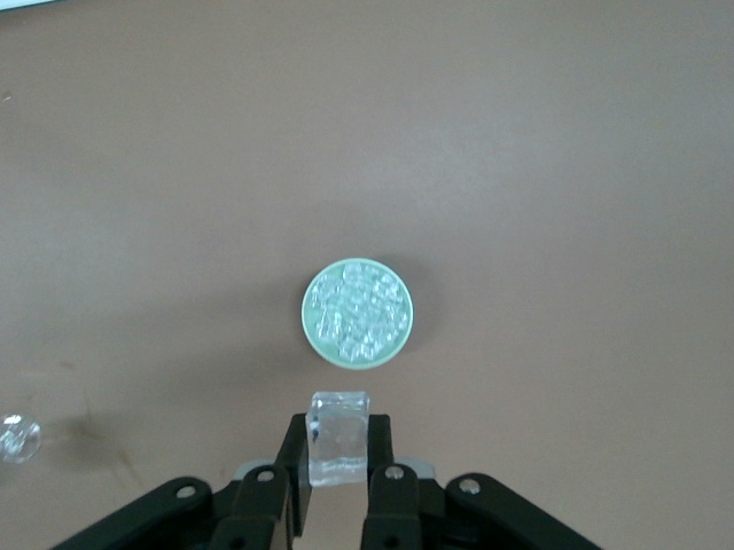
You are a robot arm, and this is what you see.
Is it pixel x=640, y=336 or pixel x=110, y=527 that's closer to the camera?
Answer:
pixel x=110, y=527
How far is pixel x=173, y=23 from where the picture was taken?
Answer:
0.545 metres
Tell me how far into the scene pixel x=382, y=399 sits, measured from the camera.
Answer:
0.601 metres
